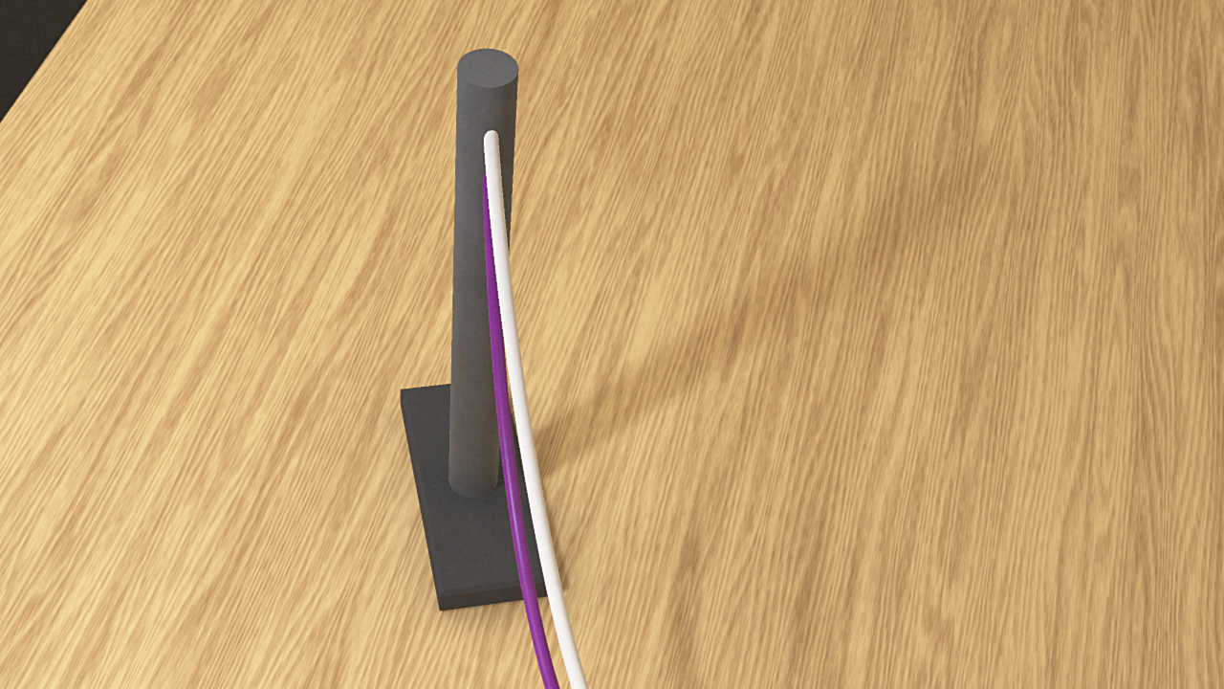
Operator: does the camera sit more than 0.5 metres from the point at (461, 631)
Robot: yep
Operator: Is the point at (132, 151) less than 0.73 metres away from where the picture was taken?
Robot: nope
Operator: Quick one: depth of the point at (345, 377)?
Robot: 0.938 metres
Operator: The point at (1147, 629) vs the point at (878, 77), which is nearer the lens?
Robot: the point at (1147, 629)
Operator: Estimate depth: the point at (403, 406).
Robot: 0.913 metres
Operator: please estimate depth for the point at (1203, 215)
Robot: 1.068 metres
